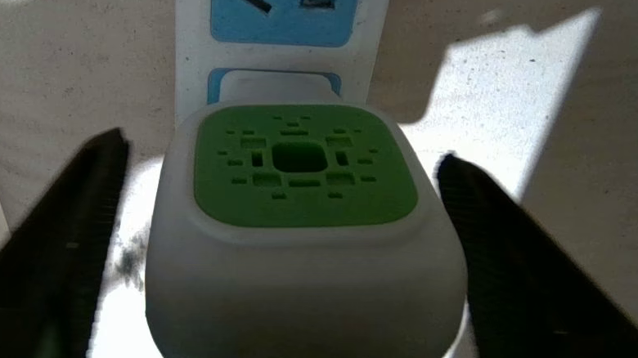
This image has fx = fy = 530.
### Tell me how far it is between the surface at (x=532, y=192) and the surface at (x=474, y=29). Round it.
0.08 m

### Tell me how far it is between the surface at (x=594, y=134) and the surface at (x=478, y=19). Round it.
0.07 m

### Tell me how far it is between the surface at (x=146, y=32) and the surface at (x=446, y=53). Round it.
0.09 m

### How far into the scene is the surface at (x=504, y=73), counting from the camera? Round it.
0.18 m

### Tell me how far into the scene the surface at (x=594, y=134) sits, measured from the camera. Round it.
0.20 m

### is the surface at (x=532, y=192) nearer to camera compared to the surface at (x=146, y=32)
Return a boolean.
False

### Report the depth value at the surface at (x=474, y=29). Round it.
0.17 m

